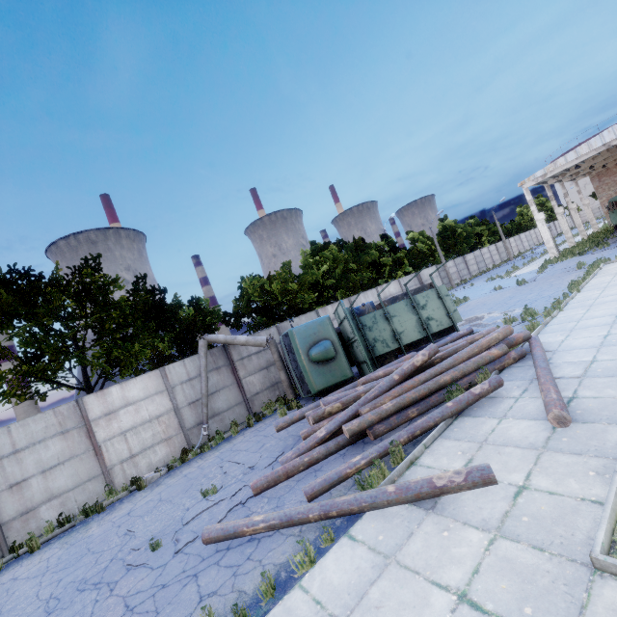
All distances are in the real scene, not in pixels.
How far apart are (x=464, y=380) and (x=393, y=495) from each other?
4718 millimetres

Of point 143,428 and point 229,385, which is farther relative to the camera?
point 229,385

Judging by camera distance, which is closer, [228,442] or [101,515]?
[101,515]

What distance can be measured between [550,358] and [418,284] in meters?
16.6

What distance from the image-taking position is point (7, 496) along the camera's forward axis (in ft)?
32.2

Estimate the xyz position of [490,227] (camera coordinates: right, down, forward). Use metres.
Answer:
(36.37, -16.31, 61.75)

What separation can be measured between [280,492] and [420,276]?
70.1 ft

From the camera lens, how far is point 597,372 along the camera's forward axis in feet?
23.0

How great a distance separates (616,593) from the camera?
296 cm

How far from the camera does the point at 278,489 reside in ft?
23.8

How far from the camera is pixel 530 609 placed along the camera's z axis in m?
3.09

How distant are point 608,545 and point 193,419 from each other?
1302 cm

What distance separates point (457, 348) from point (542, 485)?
555 centimetres

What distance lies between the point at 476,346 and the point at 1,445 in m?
15.4

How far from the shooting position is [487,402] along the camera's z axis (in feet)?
24.8

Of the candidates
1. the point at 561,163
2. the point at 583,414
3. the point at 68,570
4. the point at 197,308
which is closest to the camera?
the point at 583,414

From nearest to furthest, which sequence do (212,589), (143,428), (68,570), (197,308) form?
(212,589) < (68,570) < (143,428) < (197,308)

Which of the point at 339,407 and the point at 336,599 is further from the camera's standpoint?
the point at 339,407

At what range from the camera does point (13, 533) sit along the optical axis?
9664 millimetres

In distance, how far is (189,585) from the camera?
5.23 m

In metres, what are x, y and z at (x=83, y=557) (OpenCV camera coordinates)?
(-5.51, 6.10, 7.55)

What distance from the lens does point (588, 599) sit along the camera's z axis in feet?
9.82

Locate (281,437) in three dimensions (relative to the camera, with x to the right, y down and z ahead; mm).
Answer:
(-946, 4429, 10617)
